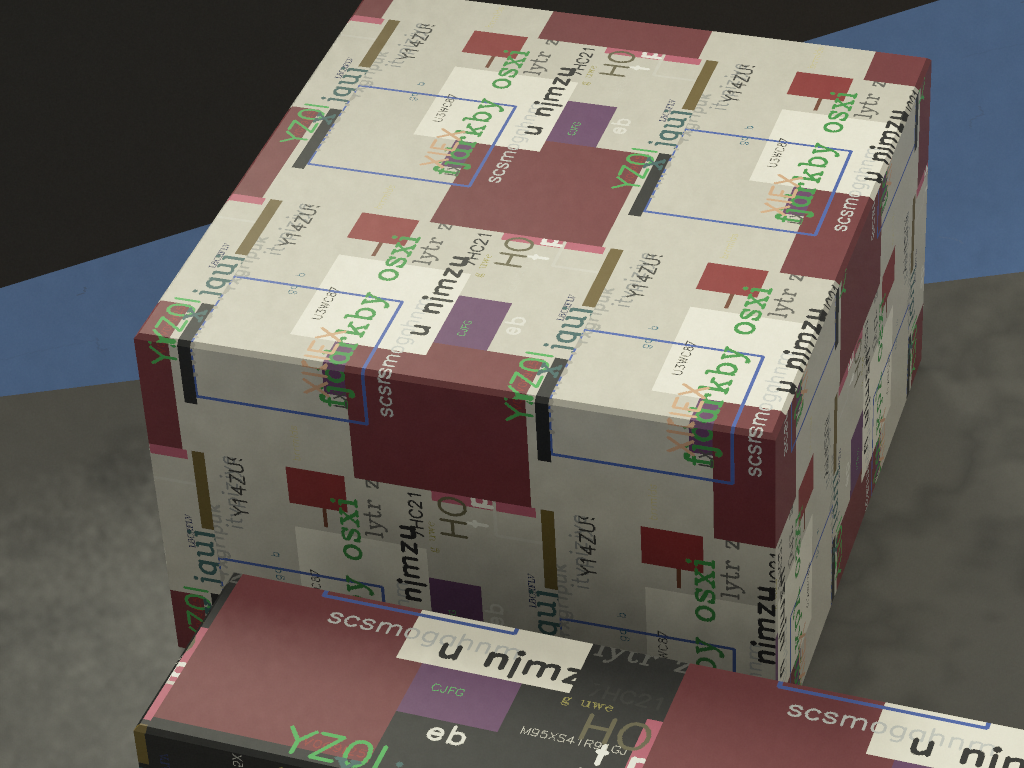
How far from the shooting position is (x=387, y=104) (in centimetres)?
60.3

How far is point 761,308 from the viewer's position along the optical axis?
0.548m

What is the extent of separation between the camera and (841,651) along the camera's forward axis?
1.917 feet

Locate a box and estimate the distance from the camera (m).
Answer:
(552, 331), 0.545 m

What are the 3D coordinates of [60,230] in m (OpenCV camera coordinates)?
(-0.123, -0.042, 0.900)

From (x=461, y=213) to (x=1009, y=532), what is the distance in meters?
0.120

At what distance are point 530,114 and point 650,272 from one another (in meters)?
0.054

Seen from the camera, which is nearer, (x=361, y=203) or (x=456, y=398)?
(x=456, y=398)

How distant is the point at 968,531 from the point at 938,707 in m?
0.048

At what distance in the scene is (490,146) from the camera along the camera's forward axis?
59.1 cm

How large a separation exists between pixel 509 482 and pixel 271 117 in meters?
0.384

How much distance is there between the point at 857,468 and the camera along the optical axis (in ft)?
1.961

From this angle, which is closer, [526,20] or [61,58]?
[526,20]

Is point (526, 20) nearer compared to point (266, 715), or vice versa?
point (266, 715)

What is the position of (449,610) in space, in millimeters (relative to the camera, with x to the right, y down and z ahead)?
(-11, 39, 566)

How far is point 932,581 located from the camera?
1.962ft

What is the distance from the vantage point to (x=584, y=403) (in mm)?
530

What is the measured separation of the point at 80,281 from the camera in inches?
27.04
